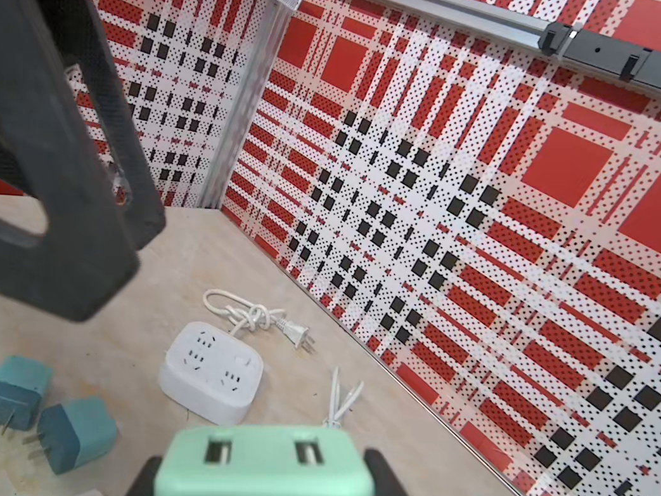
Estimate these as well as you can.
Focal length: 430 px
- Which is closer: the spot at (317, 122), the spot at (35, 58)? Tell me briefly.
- Should be the spot at (35, 58).
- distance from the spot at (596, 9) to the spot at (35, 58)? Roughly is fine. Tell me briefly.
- 650 millimetres
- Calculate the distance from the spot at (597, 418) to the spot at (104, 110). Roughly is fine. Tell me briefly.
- The distance is about 645 millimetres.
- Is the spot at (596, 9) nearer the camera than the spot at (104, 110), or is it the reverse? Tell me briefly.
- The spot at (104, 110).
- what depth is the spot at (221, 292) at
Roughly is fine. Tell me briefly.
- 595 millimetres from the camera.
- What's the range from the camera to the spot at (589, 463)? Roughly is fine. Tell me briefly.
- 594 millimetres.
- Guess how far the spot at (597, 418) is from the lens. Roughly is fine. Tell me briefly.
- I'd estimate 587 millimetres.
